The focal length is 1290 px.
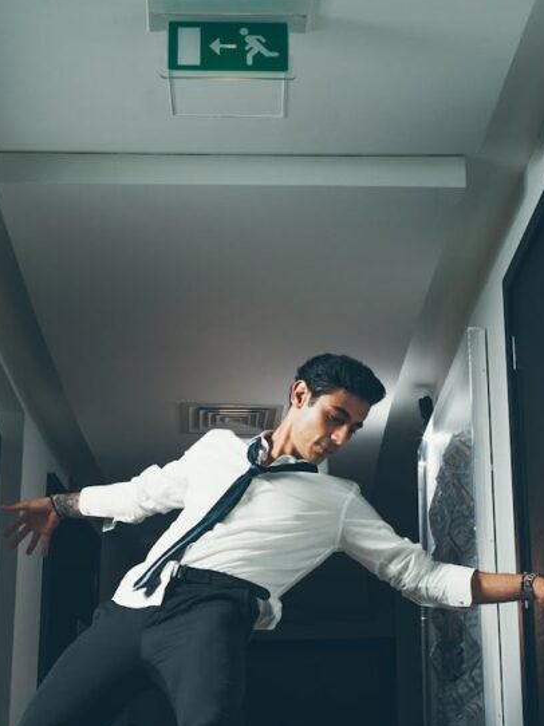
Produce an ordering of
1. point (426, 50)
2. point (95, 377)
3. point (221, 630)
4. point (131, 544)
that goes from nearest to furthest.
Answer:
1. point (221, 630)
2. point (426, 50)
3. point (95, 377)
4. point (131, 544)

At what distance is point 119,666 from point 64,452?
4211 millimetres

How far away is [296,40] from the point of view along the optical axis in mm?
3182

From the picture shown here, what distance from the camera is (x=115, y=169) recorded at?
12.4 ft

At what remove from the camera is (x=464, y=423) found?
4415mm

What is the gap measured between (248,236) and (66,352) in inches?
51.7

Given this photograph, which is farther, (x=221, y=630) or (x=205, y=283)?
(x=205, y=283)

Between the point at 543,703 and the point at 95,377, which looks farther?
the point at 95,377

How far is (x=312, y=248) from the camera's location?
4.19 m

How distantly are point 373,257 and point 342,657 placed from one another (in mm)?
6619

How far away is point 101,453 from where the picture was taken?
654 cm

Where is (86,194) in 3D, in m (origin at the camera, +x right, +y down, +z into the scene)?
(-0.55, -0.49, 3.83)

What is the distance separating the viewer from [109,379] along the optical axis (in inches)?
214

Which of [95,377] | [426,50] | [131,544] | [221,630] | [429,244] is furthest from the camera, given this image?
[131,544]

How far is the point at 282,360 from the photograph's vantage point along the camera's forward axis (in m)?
5.21

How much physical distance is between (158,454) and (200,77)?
3673 millimetres

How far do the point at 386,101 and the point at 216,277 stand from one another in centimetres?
117

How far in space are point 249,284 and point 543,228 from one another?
1255mm

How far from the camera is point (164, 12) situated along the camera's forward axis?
3055mm

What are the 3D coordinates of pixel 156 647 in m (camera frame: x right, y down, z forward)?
(-0.22, 0.53, 2.38)

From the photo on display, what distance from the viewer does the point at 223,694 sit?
7.36 feet

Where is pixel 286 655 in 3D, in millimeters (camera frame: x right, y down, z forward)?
(112, 2300, 10044)

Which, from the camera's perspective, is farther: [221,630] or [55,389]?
[55,389]
